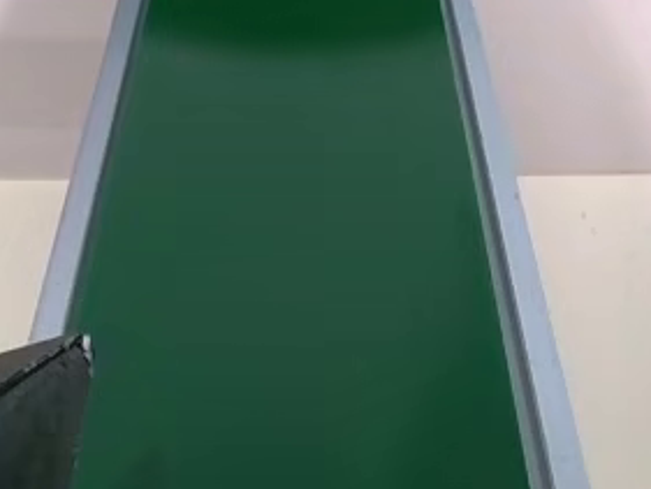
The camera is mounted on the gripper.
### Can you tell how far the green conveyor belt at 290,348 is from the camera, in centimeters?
about 14.8 centimeters

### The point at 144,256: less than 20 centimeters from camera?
yes

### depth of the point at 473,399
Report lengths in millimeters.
about 142 millimeters

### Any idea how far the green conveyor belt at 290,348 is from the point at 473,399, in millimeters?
about 30 millimeters

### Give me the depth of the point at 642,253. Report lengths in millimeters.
about 272 millimeters

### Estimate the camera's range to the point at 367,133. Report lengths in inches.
about 7.8 inches

